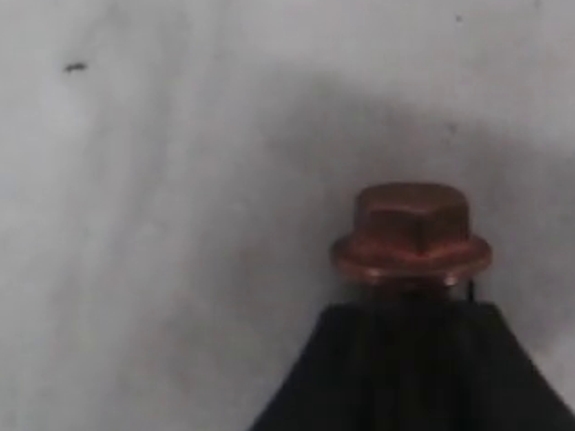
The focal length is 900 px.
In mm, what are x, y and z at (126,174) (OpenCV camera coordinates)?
(-22, -6, 127)

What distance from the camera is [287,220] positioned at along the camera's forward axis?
127 millimetres

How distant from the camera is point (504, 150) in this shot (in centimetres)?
12.5

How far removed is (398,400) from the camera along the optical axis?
0.112 m

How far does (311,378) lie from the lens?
0.317ft

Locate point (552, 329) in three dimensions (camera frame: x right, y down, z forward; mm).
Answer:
(39, 17, 131)

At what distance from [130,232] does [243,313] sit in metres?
0.019

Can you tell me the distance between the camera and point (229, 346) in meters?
0.131

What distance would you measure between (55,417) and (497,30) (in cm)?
8.0

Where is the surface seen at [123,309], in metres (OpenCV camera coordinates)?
(-0.022, 0.013, 0.130)

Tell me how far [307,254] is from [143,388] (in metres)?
0.029

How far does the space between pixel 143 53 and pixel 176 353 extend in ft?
0.136

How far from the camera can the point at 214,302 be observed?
0.129 m

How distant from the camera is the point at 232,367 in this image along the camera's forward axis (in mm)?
131

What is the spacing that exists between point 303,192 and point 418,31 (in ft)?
0.090

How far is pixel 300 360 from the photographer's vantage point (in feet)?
0.331

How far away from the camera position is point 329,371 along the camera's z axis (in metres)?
0.097
